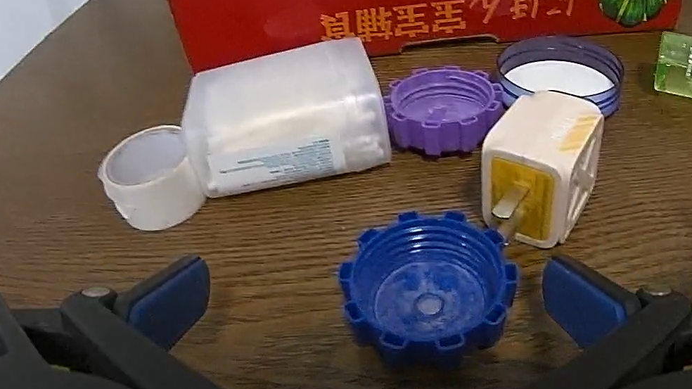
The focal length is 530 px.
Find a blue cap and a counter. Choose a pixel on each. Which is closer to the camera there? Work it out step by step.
Blue cap: pixel (427, 290), depth ~ 14.2 cm
Counter: pixel (29, 168), depth ~ 26.4 cm
Comparison: 14.2 < 26.4
Closer to the camera: blue cap
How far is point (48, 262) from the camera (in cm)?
19.9
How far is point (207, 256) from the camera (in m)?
0.196
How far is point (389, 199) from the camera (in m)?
0.212
